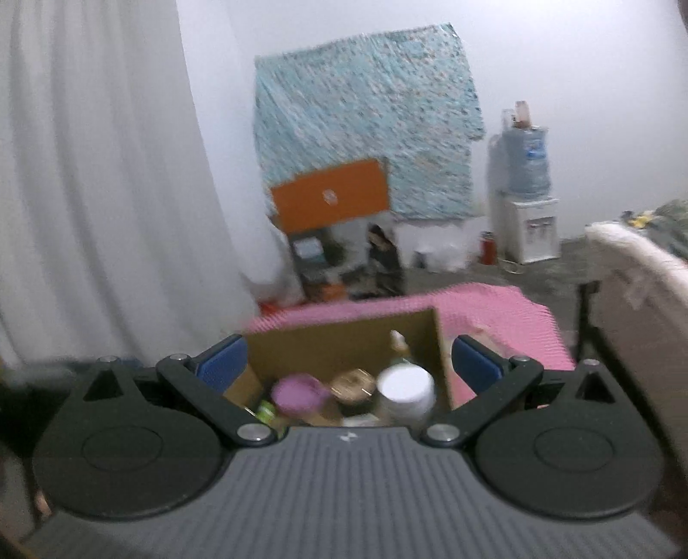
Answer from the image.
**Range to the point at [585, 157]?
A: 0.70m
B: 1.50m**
B

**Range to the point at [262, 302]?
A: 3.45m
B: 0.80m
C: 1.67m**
C

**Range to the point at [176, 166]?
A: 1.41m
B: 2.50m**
A

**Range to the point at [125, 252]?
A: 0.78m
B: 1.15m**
B

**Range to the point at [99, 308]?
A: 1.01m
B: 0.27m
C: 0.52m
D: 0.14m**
A

